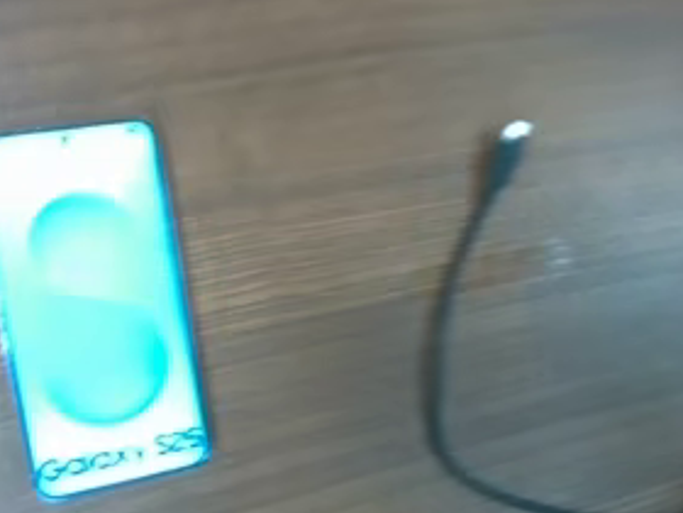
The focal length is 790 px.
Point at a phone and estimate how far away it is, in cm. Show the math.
Pixel: (71, 184)
Opposite edges: (59, 131), (125, 481)
Span in pixels = sqrt((125 - 59)^2 + (481 - 131)^2) = 356 px
Real span: about 14.3 cm
Depth = focal length * real span / span in pixels = 790 * 14.3 / 356 = 31.7 cm
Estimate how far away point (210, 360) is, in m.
0.340
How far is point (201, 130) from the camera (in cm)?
33.5
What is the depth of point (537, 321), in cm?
39.2
